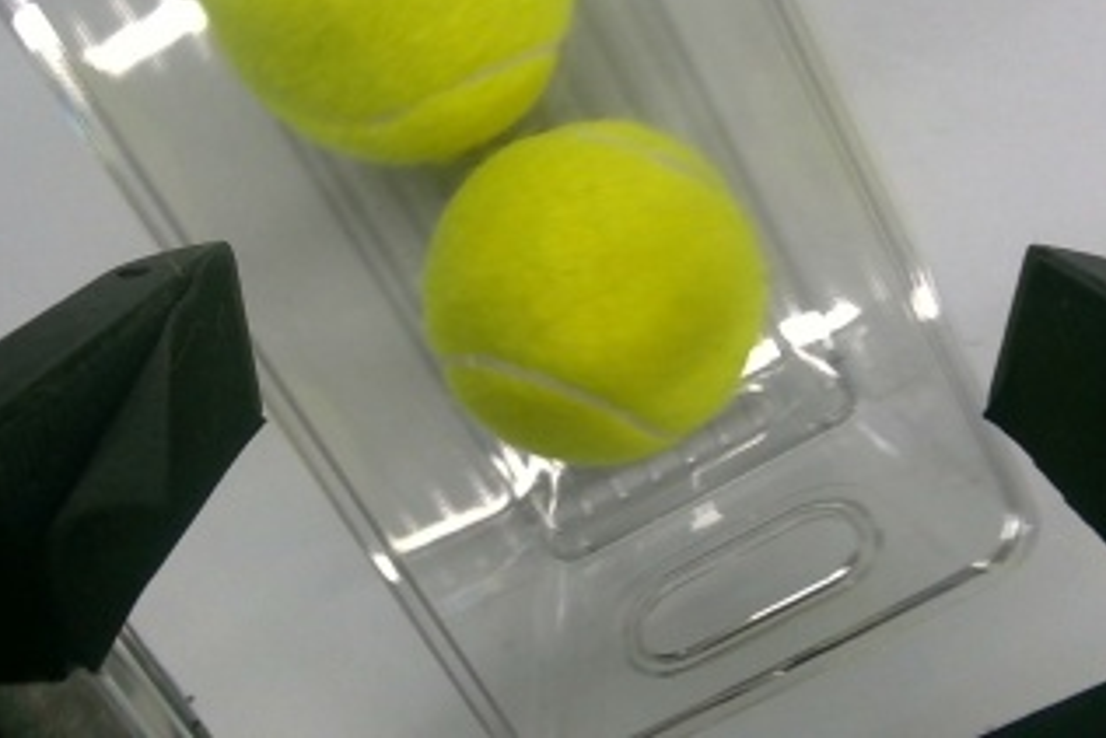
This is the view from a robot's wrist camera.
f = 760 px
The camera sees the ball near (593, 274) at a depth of 5 inches.
